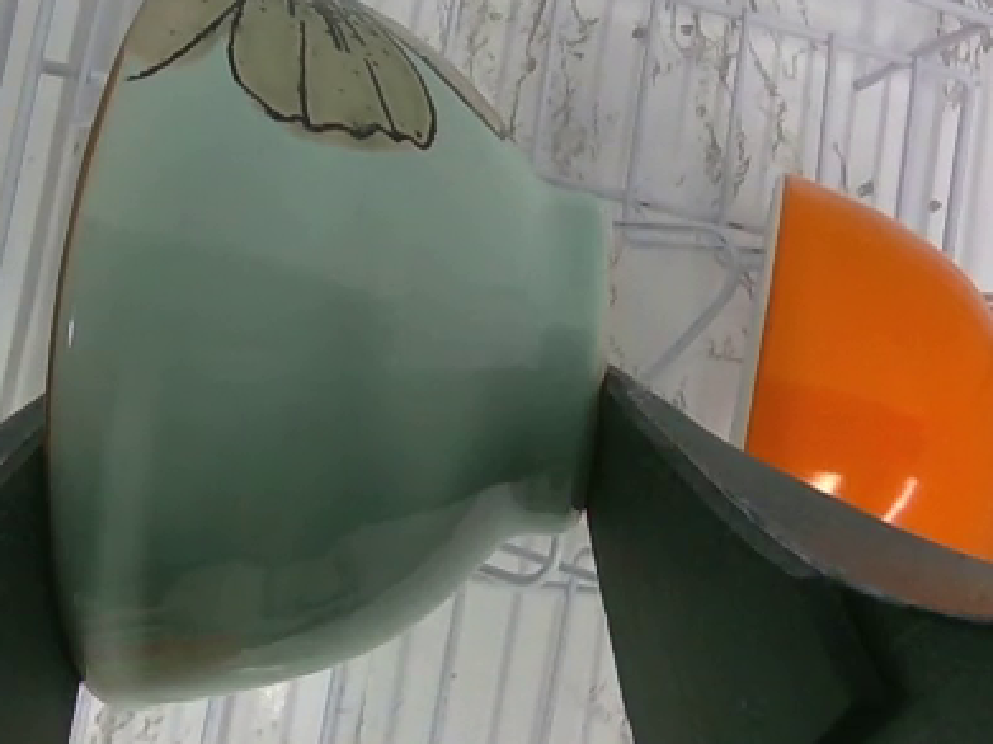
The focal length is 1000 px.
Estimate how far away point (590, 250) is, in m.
0.132
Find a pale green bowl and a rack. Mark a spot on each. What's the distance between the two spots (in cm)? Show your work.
Pale green bowl: pixel (331, 361), depth ≈ 11.0 cm
Rack: pixel (659, 90), depth ≈ 30.8 cm
Offset across the image ≈ 11.5 cm
Depth offset = 30.8 - 11.0 = 19.8 cm
Distance = √(offset across the image² + depth offset²) = √(11.5² + 19.8²) = 22.9 cm
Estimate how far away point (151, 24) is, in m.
0.116
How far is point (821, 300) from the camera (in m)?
0.183
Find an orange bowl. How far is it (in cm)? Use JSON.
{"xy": [890, 394], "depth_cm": 18.0}
